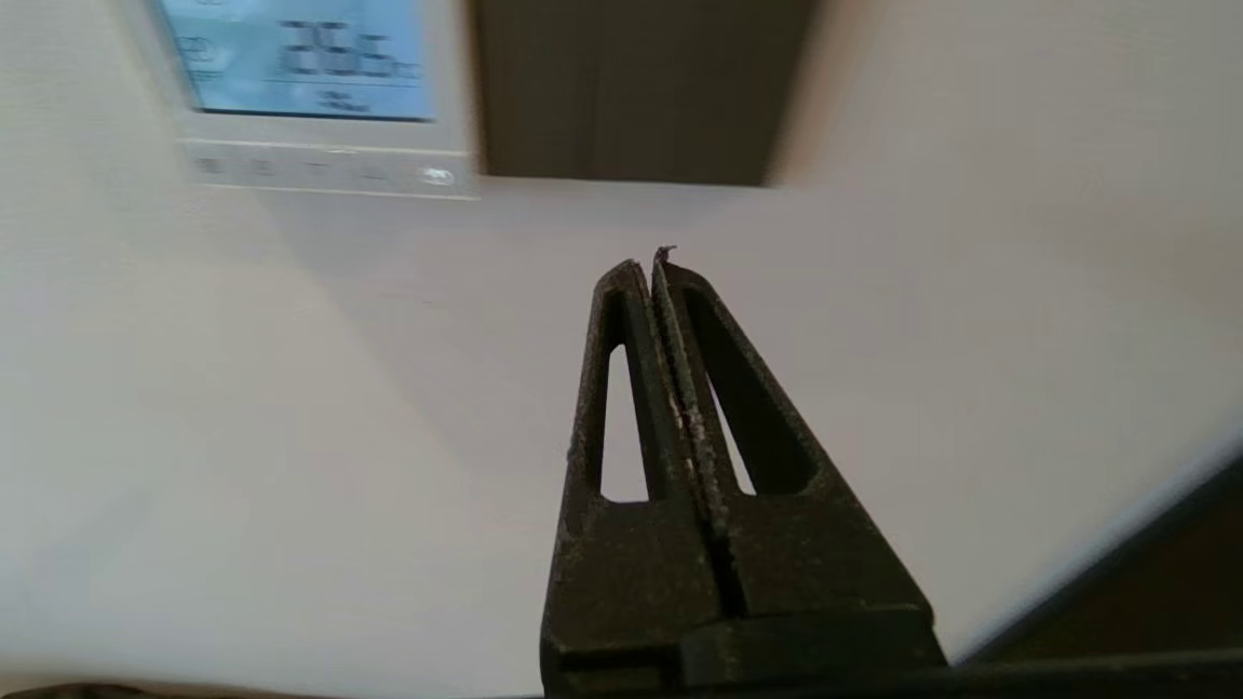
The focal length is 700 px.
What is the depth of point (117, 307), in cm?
26.6
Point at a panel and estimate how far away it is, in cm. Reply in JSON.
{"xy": [293, 29], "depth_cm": 16.8}
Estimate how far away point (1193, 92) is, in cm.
18.1
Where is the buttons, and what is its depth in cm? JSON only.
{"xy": [325, 170], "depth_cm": 19.6}
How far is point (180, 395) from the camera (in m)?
0.300
